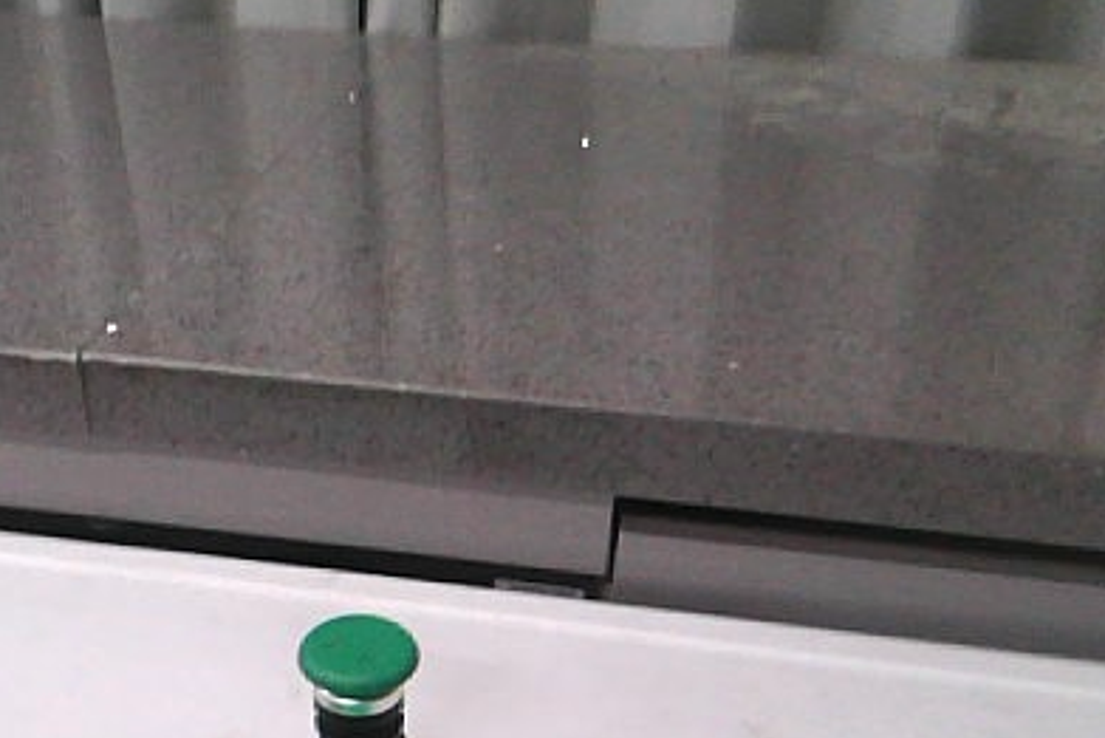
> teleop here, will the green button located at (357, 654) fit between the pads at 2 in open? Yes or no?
Yes.
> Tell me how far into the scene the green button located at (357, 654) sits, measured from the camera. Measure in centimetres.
Approximately 43.6 cm.
